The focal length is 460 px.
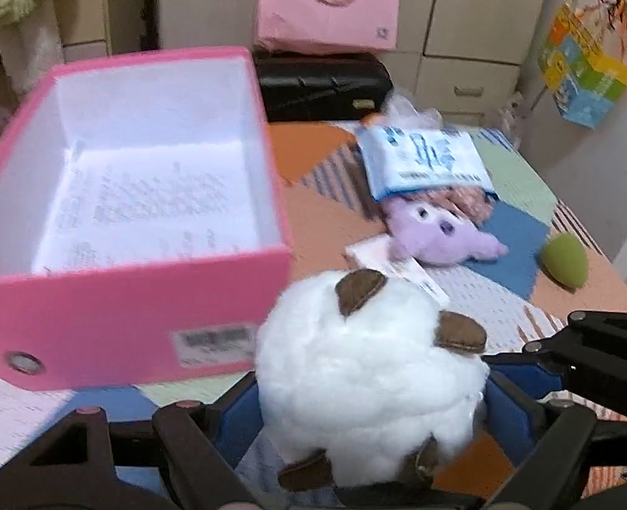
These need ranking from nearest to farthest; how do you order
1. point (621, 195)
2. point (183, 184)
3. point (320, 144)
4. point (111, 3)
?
point (183, 184) < point (320, 144) < point (621, 195) < point (111, 3)

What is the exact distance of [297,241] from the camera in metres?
0.39

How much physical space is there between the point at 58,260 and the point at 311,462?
30.1 cm

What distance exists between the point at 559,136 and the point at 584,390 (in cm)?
115.8

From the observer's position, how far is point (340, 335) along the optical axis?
0.14 meters

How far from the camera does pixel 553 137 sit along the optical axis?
112.0cm

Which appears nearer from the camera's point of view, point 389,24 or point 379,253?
point 379,253

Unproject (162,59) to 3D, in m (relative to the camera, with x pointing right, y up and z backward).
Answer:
(-0.150, 0.188, -0.401)

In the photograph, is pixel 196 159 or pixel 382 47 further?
pixel 382 47

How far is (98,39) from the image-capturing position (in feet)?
3.50

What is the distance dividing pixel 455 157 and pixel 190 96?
267 millimetres

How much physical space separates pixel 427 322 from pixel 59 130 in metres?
0.43

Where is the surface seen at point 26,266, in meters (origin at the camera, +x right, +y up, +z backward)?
(-0.235, -0.006, -0.320)

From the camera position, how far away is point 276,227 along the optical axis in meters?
0.26

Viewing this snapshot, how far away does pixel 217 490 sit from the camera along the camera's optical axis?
6.7 centimetres

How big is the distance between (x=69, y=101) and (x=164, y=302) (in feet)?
1.00

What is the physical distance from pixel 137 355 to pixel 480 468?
214 millimetres

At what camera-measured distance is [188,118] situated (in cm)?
45.0

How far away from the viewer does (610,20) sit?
779 millimetres

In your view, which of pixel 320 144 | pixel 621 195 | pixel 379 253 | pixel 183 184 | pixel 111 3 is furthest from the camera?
pixel 111 3

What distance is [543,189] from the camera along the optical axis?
48.1cm

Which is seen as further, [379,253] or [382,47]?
[382,47]

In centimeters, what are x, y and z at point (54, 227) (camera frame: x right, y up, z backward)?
(-23.7, 2.7, -37.1)
